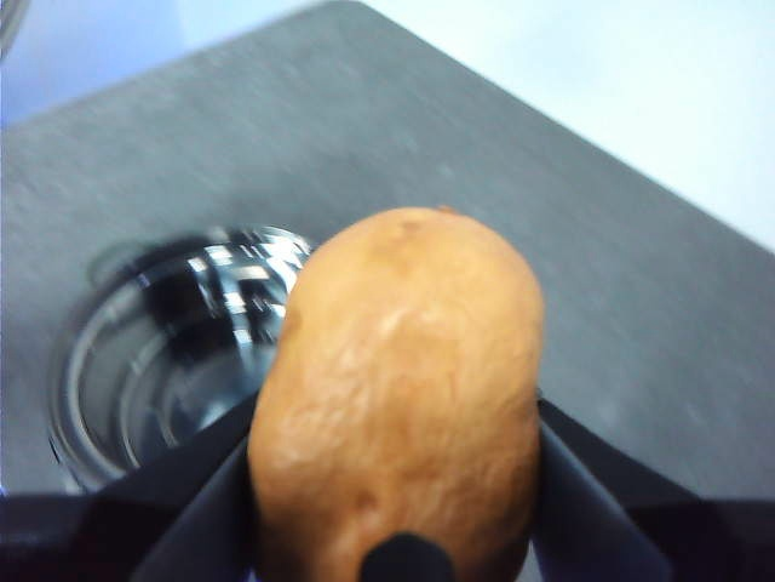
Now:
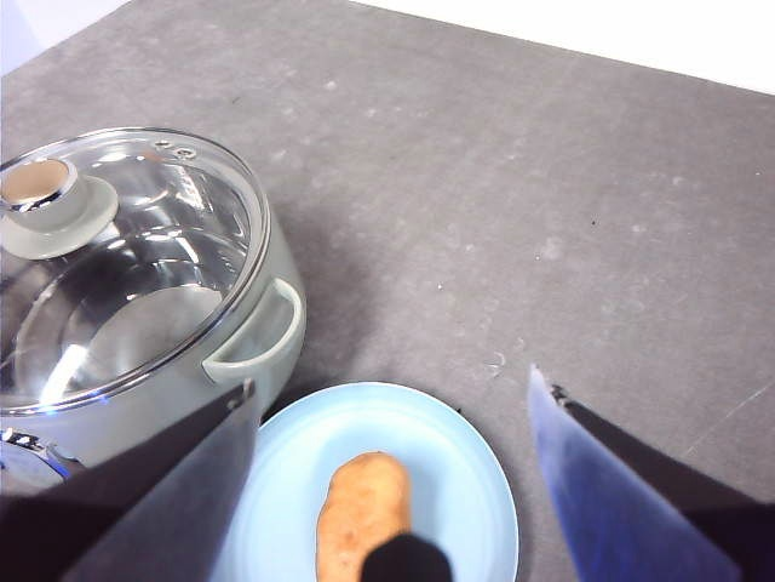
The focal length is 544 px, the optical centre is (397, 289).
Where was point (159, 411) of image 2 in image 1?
hidden
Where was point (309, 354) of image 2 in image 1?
hidden
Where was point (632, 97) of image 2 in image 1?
[730, 272]
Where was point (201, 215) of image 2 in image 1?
hidden
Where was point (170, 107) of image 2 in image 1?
[295, 152]
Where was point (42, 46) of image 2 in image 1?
[190, 46]
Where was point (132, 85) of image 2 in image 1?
[266, 117]
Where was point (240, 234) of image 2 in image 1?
hidden
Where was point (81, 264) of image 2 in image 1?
[197, 325]
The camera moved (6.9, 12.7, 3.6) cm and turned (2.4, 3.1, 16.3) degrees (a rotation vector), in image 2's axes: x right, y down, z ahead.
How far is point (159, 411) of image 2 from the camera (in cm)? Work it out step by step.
In image 1: hidden, so can't triangulate
Depth ≈ 31.5 cm
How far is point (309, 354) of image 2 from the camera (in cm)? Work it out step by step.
In image 1: hidden, so can't triangulate
Depth ≈ 45.4 cm
